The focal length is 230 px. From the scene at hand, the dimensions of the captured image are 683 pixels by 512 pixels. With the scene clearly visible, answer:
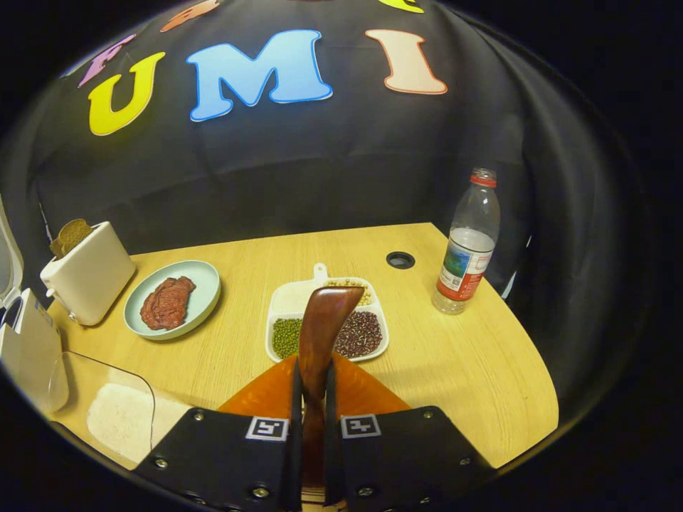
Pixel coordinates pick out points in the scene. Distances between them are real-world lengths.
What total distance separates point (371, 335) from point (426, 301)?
11.6cm

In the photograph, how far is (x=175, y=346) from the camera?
0.801ft

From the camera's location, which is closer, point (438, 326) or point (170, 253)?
point (438, 326)

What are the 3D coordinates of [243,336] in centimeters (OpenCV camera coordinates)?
(-13.2, 12.7, 27.5)

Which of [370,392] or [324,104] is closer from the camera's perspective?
[370,392]

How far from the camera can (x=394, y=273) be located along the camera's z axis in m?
0.389

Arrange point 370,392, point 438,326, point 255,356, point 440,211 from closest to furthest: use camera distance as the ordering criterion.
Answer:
1. point 370,392
2. point 255,356
3. point 438,326
4. point 440,211

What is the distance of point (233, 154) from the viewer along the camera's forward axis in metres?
0.439

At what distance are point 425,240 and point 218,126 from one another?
21.97 inches

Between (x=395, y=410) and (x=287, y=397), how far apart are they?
5.0 cm

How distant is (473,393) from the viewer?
18.8 cm

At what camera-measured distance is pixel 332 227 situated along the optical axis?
1.915ft

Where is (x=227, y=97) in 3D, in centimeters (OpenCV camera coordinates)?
(-24.3, -42.5, 35.3)

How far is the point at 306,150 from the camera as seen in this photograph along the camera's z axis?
0.464 metres

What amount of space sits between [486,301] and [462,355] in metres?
0.123

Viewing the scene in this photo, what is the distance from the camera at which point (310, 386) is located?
4.07 inches

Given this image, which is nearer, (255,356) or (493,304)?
(255,356)

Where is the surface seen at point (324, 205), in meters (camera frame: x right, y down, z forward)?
(-0.040, -0.141, 0.545)

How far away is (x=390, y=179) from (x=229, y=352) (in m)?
0.525

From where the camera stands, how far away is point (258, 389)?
0.290ft

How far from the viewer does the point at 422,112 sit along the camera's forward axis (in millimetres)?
433

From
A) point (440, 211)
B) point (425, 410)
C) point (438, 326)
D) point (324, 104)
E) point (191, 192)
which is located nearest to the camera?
point (425, 410)

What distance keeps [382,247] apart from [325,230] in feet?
0.603
